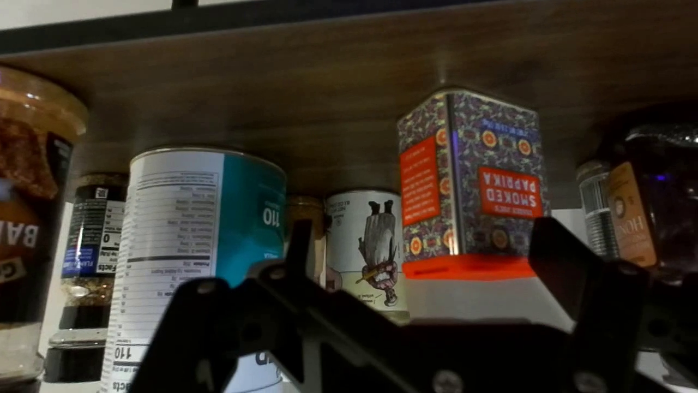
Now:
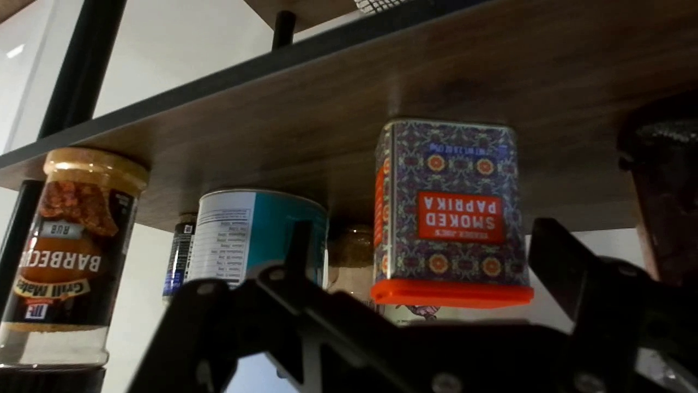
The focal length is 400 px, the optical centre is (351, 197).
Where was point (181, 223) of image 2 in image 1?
[88, 185]
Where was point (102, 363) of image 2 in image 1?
[37, 374]
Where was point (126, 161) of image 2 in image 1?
[67, 94]
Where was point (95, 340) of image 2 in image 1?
[32, 341]
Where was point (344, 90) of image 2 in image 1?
[416, 50]
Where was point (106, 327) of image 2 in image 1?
[38, 325]
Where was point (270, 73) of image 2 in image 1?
[353, 15]
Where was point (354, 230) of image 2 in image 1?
[299, 202]
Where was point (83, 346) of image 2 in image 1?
[14, 351]
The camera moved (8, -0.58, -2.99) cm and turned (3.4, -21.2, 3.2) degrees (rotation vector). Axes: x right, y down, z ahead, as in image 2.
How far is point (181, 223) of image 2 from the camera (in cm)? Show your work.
Same point in image 1: (88, 185)
Lens distortion: small
Corrected for the turn = (88, 185) rotated by (-3.4, 21.2, -3.2) degrees = (265, 218)
Shift in x = 265 - 181 = 84 px
Pixels from centre = 265 - 351 = -86 px
Depth = (focal length × move right - pixels from centre × move ahead) / shift = (400 × 8 - (-86) × (-2.99)) / 84 = (3200 - 257.14) / 84 = 2942.86 / 84 = 35.0 cm
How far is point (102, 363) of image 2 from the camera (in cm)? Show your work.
Same point in image 1: (37, 374)
Lens distortion: small
Corrected for the turn = (37, 374) rotated by (-3.4, 21.2, -3.2) degrees = (233, 380)
Shift in x = 233 - 102 = 131 px
Pixels from centre = 233 - 351 = -118 px
Depth = (focal length × move right - pixels from centre × move ahead) / shift = (400 × 8 - (-118) × (-2.99)) / 131 = (3200 - 352.82) / 131 = 2847.18 / 131 = 21.7 cm
